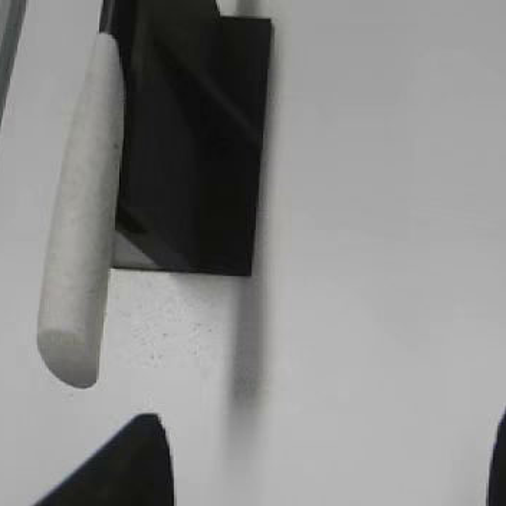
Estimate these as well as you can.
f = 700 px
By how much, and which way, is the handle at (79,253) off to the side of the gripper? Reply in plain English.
Close to 8.5 centimetres to the left.
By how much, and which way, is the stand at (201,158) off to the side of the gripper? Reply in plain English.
Close to 6.5 centimetres to the left.
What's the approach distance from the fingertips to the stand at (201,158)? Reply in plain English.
Looks like 28.4 centimetres.
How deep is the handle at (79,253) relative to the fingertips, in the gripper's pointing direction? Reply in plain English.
Around 13.4 centimetres to go.
